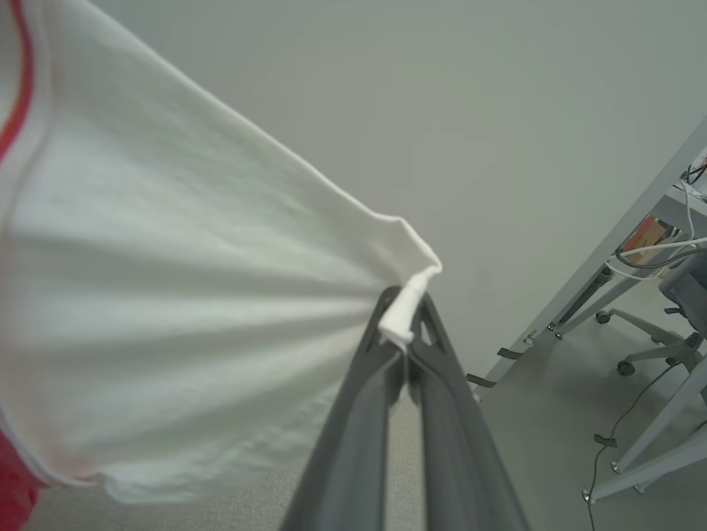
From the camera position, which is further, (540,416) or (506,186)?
(540,416)

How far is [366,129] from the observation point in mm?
444

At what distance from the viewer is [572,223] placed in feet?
1.472

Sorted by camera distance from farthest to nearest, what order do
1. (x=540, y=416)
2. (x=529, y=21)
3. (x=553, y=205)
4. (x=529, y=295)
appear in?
1. (x=540, y=416)
2. (x=529, y=295)
3. (x=553, y=205)
4. (x=529, y=21)

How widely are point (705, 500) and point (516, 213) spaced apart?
1271mm

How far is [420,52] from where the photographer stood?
393mm

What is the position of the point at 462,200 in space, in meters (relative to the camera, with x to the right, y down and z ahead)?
(0.143, -0.086, 0.464)

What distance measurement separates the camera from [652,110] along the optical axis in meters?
0.368

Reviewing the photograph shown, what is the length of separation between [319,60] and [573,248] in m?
0.401

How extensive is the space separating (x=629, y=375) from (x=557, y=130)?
166.4 centimetres

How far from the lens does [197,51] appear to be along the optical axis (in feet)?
1.441

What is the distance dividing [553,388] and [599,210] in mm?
1117

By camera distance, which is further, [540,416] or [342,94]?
[540,416]

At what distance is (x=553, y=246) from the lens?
0.471 meters

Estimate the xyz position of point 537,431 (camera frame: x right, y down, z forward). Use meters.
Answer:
(0.597, 0.538, 1.117)

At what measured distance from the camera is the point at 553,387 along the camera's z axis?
131.1cm

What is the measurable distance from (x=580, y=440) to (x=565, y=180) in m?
1.110

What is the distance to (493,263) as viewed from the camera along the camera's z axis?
502mm

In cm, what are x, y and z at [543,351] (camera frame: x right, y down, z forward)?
(80.3, 36.6, 146.4)

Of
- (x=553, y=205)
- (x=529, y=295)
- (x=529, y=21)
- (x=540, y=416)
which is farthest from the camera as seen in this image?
(x=540, y=416)

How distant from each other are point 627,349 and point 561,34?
75.62 inches

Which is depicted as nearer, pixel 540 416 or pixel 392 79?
pixel 392 79

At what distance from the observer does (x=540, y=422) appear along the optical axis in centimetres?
115.1
